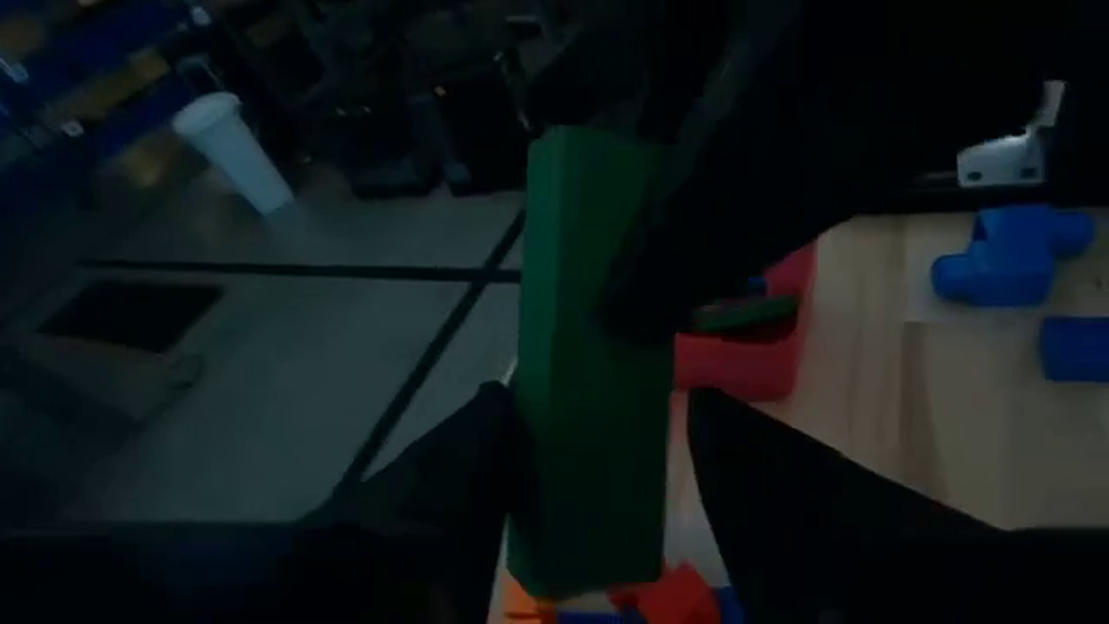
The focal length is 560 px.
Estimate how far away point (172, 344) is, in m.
2.566
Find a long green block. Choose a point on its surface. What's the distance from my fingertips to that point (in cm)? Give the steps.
Where the fingertips would meet: pixel (610, 415), depth ≈ 11.0 cm
Long green block: pixel (591, 383), depth ≈ 9.6 cm
Ahead = object depth − fingertip depth = 9.6 − 11.0 = -1.4 cm
Right of the fingertips ≈ -0.4 cm
Down from the fingertips ≈ -0.8 cm
Distance = √(ahead² + right² + down²) = √((-1.4)² + (-0.4)² + (-0.8)²) = 1.7 cm
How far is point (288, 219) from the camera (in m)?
3.114
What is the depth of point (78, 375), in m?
2.646
